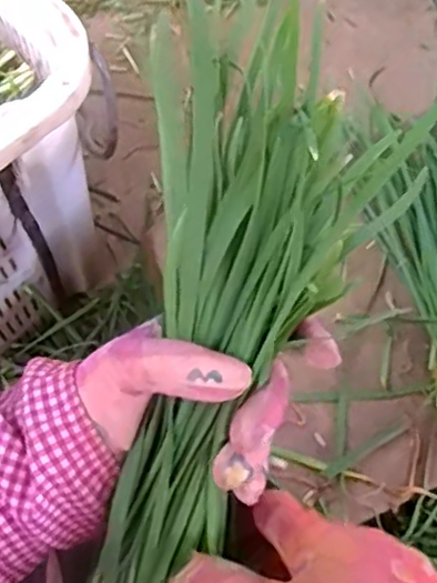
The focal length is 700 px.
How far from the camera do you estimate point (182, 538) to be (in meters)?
0.32

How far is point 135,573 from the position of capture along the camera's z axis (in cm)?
32.8

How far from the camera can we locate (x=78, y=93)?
1.632ft

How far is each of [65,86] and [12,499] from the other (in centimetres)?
29.5

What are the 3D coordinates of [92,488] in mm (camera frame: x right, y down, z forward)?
(-59, 92, 327)

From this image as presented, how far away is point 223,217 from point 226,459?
4.09 inches

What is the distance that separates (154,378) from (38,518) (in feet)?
0.30

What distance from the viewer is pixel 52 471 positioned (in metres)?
0.31

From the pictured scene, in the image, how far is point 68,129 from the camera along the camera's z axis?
55.3 cm

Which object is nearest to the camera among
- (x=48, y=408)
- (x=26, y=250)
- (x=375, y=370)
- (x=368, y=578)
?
(x=368, y=578)

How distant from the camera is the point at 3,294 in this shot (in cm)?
64.0

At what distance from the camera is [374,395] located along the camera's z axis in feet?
1.76

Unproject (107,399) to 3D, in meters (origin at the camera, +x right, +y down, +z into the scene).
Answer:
(-0.050, 0.048, 0.311)

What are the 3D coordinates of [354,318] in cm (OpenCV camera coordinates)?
(10.7, 2.1, 56.1)

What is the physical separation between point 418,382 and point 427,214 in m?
0.14

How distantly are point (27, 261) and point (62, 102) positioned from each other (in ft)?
0.63

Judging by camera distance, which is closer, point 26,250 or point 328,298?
point 328,298

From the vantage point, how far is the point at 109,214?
87.3cm

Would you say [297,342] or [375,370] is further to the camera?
[375,370]

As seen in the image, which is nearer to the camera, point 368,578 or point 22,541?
point 368,578

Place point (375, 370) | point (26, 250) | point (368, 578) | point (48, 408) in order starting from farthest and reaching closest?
point (26, 250)
point (375, 370)
point (48, 408)
point (368, 578)

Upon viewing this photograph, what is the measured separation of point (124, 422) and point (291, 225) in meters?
0.12

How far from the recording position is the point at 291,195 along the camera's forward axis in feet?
0.93
